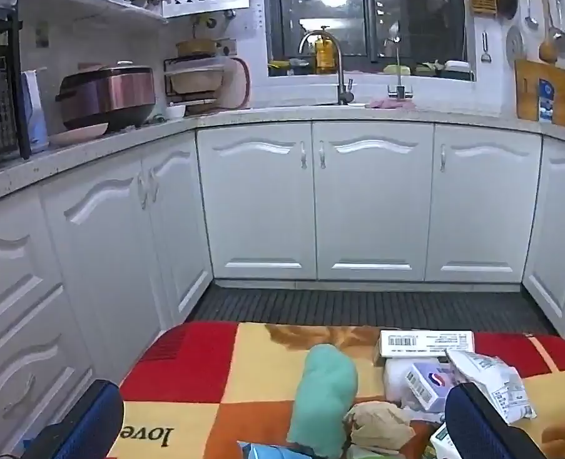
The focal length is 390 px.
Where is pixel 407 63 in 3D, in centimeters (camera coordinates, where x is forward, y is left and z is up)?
(186.8, -65.6, 91.1)

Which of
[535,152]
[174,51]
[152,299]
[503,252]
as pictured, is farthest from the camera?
[174,51]

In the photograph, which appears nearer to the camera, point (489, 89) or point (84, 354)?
point (84, 354)

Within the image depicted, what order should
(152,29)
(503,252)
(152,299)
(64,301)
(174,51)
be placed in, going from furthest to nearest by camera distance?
(174,51)
(152,29)
(503,252)
(152,299)
(64,301)

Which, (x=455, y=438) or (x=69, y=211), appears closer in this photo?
(x=455, y=438)

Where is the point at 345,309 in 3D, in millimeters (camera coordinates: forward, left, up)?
(1463, -244, -309)

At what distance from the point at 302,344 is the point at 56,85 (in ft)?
4.371

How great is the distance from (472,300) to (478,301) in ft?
0.097

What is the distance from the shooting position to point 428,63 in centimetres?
181.5

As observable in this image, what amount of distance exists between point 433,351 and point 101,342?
770 millimetres

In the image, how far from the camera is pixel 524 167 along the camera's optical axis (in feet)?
4.271

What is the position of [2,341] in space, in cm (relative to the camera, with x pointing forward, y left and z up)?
(51.6, 48.6, -17.5)

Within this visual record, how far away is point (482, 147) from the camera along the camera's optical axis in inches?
51.72

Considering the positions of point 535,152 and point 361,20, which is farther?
point 361,20

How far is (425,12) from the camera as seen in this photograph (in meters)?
1.769

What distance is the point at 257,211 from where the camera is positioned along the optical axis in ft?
5.075

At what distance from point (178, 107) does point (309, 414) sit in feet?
5.231

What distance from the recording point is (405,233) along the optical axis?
1.484 m

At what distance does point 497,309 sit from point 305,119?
3.489ft

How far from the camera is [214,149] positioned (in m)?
1.483

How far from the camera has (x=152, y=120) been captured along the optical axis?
141.6cm

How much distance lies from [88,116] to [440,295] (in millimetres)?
1499

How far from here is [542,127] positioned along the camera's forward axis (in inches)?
47.86
